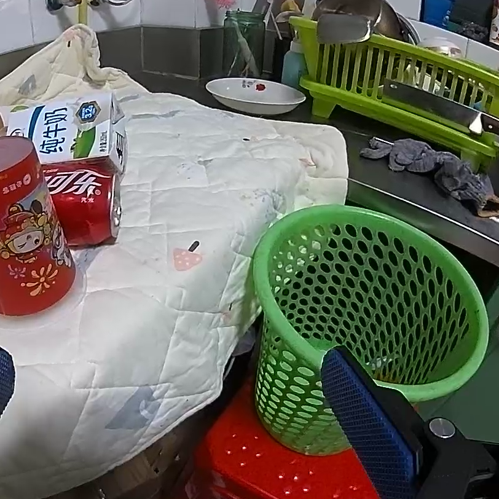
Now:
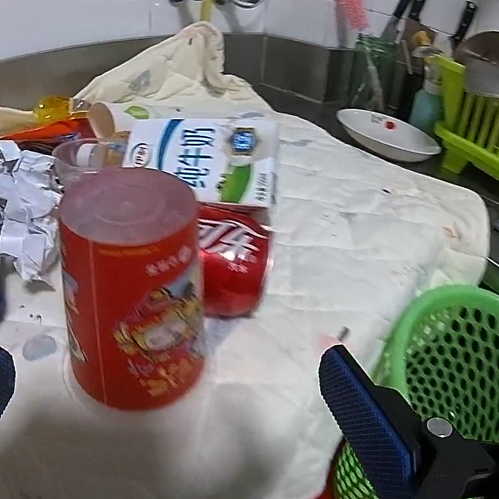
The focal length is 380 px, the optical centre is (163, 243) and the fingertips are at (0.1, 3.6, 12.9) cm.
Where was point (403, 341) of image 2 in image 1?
[266, 254]
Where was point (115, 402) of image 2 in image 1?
[11, 311]
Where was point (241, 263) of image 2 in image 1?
[89, 197]
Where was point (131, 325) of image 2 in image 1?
[3, 234]
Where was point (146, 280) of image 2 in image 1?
[4, 198]
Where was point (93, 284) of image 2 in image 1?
out of view
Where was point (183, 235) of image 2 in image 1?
[25, 165]
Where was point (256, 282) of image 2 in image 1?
[106, 212]
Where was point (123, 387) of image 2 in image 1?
[12, 294]
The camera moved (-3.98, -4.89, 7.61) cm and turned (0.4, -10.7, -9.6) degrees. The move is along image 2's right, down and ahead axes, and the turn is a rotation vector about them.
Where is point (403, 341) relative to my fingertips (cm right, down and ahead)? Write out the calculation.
In image 1: (266, 254)
Lens distortion: too large to triangulate
Depth by eye ≈ 26.9 cm
Right of the camera ≈ 20.5 cm
Down from the camera ≈ 8.4 cm
Offset = (right, down, depth) - fingertips = (20.5, 8.4, 26.9) - (0.1, 3.6, 12.9) = (20.4, 4.8, 14.0) cm
Between the fingers? no
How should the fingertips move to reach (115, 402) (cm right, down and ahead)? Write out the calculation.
In image 1: (11, 311)
Lens distortion: too large to triangulate
Depth by eye ≈ 18.1 cm
Right of the camera ≈ -2.5 cm
Down from the camera ≈ 8.1 cm
Offset = (right, down, depth) - fingertips = (-2.5, 8.1, 18.1) - (0.1, 3.6, 12.9) = (-2.6, 4.5, 5.2) cm
Between the fingers? no
